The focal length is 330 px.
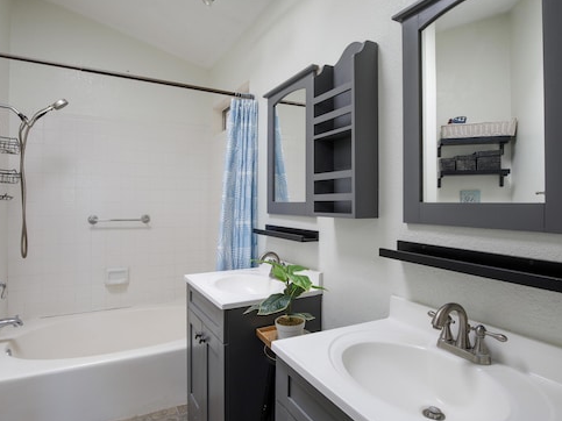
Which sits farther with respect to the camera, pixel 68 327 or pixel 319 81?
pixel 68 327

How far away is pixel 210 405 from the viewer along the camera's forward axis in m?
1.55

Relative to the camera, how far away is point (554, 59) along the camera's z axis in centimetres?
76

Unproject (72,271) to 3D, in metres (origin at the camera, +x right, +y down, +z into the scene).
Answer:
(-1.69, 0.49, 2.72)

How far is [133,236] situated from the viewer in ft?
9.59

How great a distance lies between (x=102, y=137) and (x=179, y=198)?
2.68 feet

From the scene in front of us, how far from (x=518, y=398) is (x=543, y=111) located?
677 millimetres

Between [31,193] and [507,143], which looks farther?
[31,193]

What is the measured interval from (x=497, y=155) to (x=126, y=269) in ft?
9.38

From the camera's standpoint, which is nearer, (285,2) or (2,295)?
(285,2)

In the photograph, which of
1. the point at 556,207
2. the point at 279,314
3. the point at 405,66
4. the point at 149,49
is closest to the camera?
the point at 556,207

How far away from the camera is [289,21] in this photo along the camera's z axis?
1.90m

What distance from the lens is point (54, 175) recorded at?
2.65 meters

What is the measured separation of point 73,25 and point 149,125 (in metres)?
0.98

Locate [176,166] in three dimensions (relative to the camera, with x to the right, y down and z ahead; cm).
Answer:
(-99, -42, 311)

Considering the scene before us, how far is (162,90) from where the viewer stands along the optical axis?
3.00 m

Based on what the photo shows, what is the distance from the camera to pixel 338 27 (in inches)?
59.6

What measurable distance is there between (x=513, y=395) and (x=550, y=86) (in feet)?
2.39

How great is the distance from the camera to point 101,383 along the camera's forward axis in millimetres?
1927

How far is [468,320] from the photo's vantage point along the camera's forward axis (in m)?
0.96

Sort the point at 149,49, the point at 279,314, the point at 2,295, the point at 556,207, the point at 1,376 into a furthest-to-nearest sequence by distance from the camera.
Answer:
the point at 149,49 → the point at 2,295 → the point at 1,376 → the point at 279,314 → the point at 556,207

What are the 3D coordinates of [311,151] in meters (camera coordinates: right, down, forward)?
(0.15, -0.28, 1.55)

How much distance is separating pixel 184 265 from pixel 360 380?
2.49 metres
